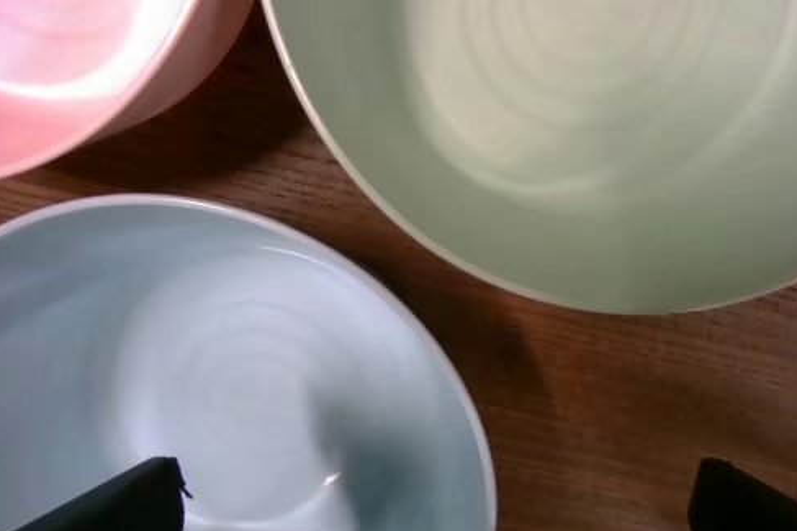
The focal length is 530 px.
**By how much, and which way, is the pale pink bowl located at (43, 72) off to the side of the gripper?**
94 mm to the left

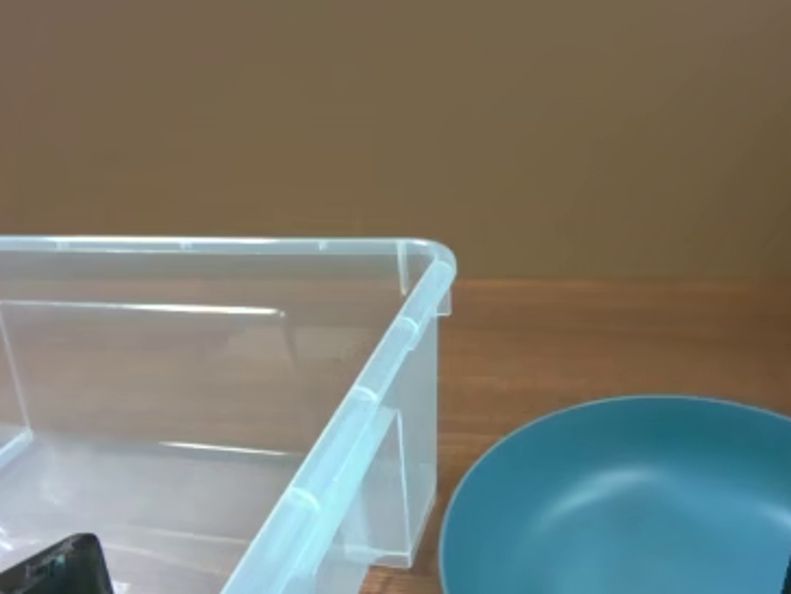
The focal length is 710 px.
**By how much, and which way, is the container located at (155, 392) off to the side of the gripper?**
187 mm to the left

